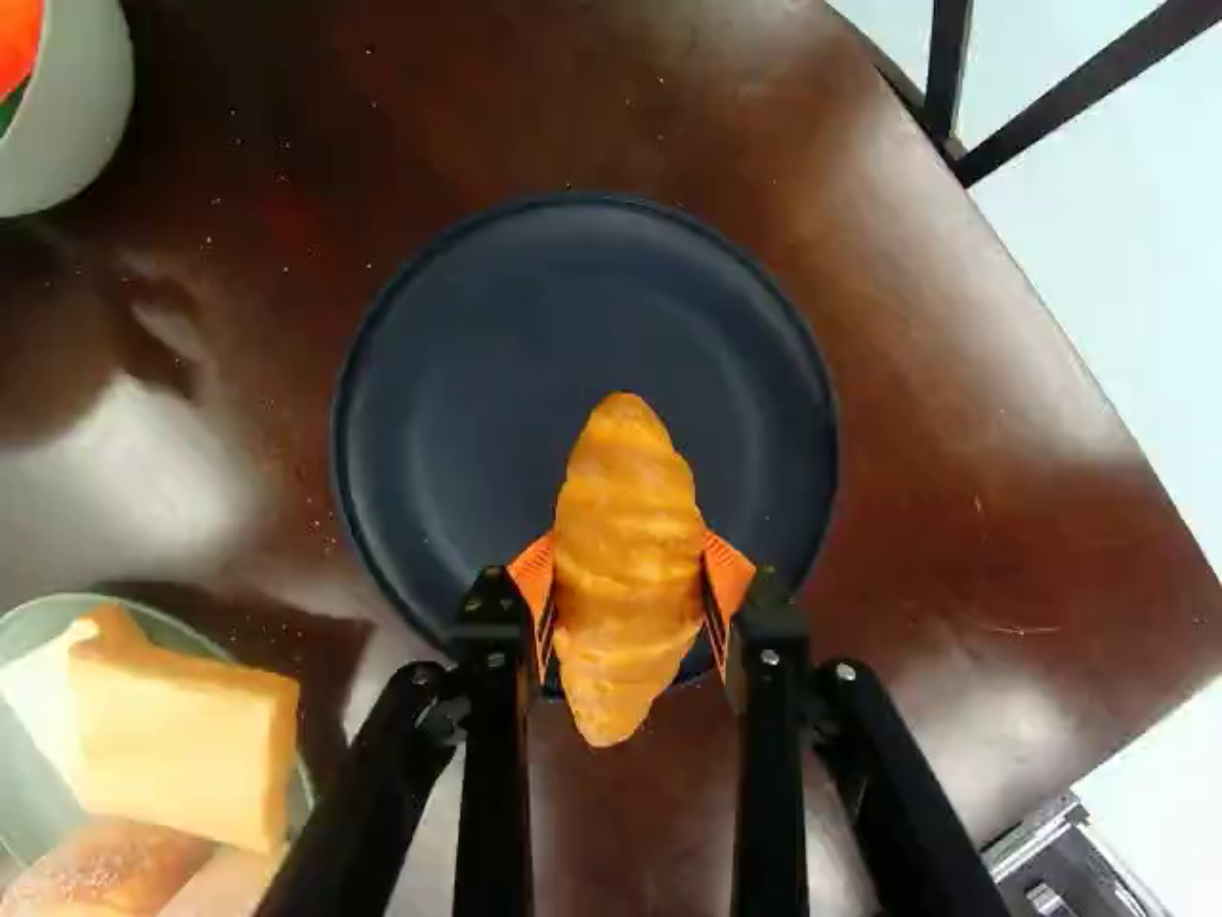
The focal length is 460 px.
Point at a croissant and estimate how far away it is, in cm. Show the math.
Pixel: (631, 526)
Endpoints: (556, 570), (699, 570)
Size in the image = 699 - 556 = 143 px
Actual size ≈ 5.0 cm
Distance = focal length · actual size / size in the image = 460 · 5.0 / 143 = 16.1 cm
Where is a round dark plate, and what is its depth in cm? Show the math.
Pixel: (554, 304)
Endpoints: (332, 452), (821, 365)
Size in the image = √((821 - 332)² + (452 - 365)²) = 497 px
Actual size ≈ 25.2 cm
Distance = focal length · actual size / size in the image = 460 · 25.2 / 497 = 23.3 cm
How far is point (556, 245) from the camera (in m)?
0.22
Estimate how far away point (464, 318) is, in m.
0.23
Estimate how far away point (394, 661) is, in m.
0.27
